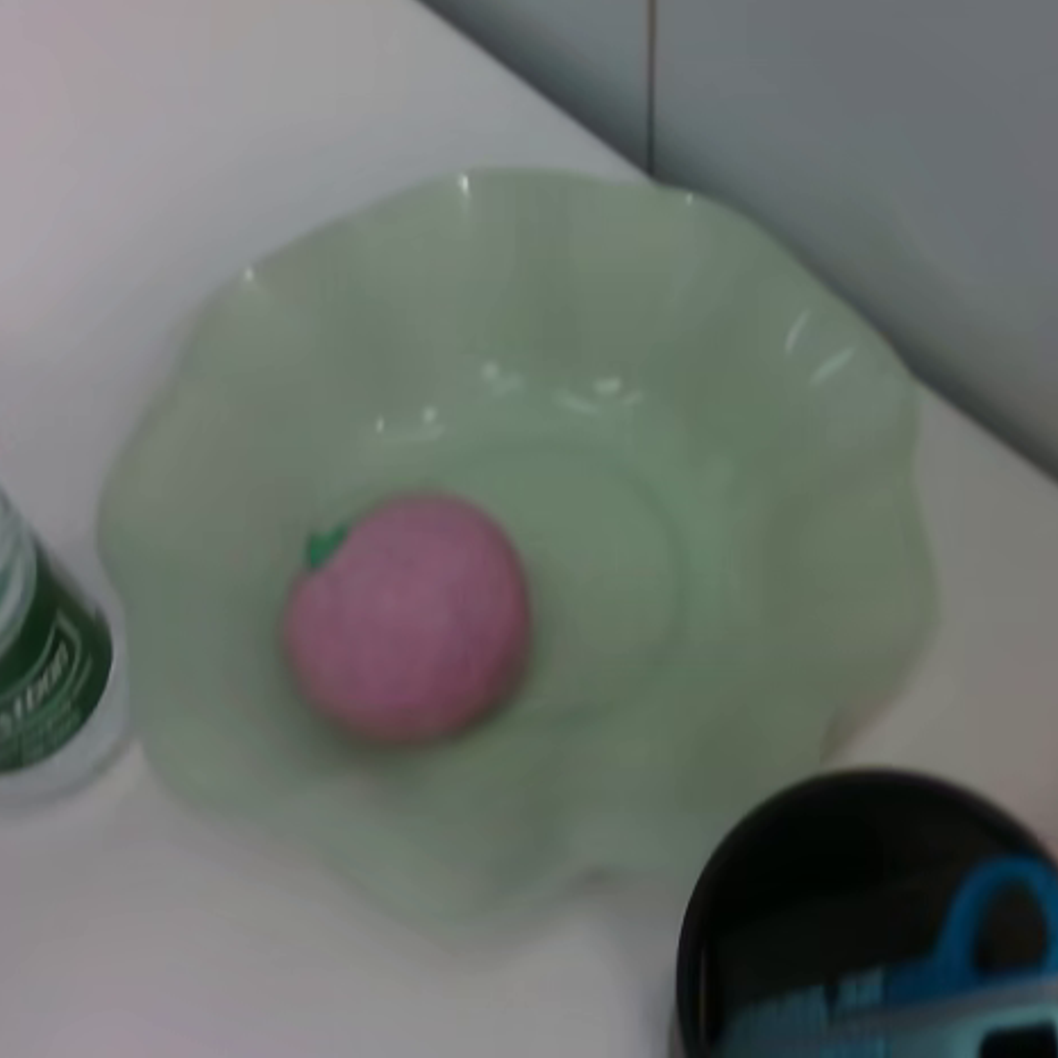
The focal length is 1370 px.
Prompt: how wide the pale green plate is?
Response: about 209 mm

